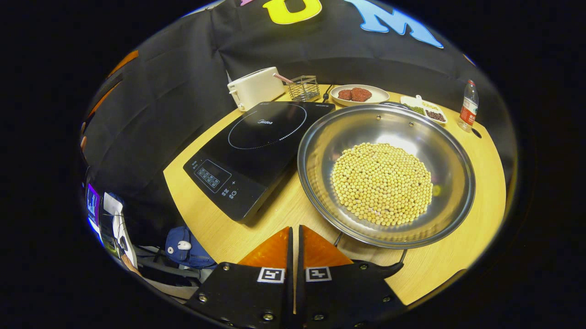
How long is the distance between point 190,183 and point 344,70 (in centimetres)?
73.2

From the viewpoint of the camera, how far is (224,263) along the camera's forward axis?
0.065 meters

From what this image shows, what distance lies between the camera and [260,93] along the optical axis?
0.479 meters

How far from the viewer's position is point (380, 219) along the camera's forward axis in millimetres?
158

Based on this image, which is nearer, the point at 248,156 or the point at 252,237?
the point at 252,237

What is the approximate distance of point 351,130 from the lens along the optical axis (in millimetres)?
250

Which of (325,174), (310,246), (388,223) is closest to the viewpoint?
(310,246)

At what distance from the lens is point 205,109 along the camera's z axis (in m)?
0.904

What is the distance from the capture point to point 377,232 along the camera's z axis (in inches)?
5.72

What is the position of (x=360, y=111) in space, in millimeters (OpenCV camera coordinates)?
(124, -120, 238)

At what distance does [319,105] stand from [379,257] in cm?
36.2

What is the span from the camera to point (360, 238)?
0.360ft

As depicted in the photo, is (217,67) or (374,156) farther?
(217,67)

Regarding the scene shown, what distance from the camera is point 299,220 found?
19.7 centimetres

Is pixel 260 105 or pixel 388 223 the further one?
pixel 260 105

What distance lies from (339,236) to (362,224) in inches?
1.36

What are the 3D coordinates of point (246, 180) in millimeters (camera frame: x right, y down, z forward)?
(-70, 22, 208)

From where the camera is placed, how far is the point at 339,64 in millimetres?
462

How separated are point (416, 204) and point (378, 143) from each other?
147 mm

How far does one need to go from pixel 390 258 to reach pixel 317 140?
0.730 feet

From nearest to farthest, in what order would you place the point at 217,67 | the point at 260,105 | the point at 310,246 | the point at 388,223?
the point at 310,246
the point at 388,223
the point at 260,105
the point at 217,67

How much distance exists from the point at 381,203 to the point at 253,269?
0.180m

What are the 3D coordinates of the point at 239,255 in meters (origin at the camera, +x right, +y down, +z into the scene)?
(-0.081, 0.147, 0.171)
